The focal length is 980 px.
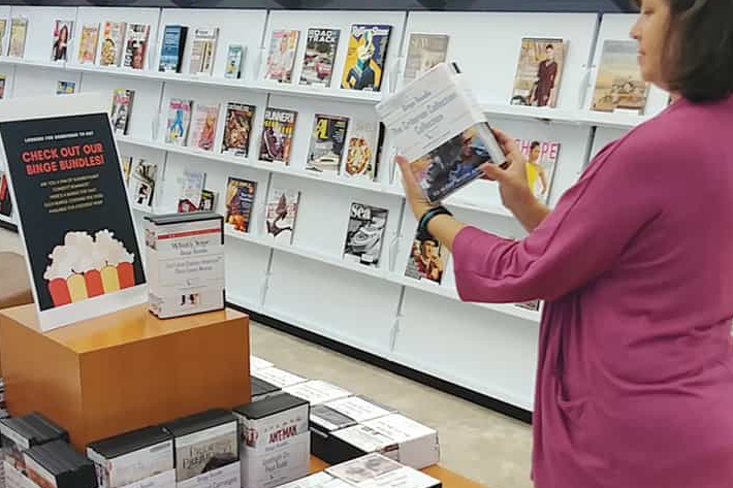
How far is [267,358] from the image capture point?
4.30m

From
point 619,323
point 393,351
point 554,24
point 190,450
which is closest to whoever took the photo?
point 619,323

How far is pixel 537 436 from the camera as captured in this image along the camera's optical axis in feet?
5.31

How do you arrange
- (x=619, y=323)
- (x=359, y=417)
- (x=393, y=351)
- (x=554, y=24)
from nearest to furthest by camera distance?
(x=619, y=323) → (x=359, y=417) → (x=554, y=24) → (x=393, y=351)

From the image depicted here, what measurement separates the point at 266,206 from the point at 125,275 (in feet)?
8.92

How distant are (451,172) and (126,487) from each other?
81 centimetres

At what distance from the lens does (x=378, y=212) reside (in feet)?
13.7

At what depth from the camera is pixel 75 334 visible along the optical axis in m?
1.83

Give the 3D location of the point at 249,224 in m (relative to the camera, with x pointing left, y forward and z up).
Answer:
(0.57, 4.77, 0.10)

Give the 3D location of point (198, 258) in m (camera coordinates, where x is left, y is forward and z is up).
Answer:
(0.33, 1.93, -0.03)

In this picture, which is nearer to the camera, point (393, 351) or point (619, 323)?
point (619, 323)

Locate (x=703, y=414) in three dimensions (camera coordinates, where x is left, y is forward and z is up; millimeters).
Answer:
(-495, 1457, -250)

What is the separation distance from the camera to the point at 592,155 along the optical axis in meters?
3.41

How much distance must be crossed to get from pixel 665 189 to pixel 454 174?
445 millimetres

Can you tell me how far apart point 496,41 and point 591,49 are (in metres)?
0.43

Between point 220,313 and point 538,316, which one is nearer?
point 220,313

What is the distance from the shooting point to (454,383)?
390cm

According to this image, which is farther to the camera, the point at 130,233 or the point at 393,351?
the point at 393,351

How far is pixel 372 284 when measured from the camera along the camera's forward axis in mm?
4280

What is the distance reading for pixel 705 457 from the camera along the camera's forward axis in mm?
1471

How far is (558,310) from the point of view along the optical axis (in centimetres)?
156

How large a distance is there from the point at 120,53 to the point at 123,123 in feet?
1.28

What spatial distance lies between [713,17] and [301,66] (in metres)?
3.18
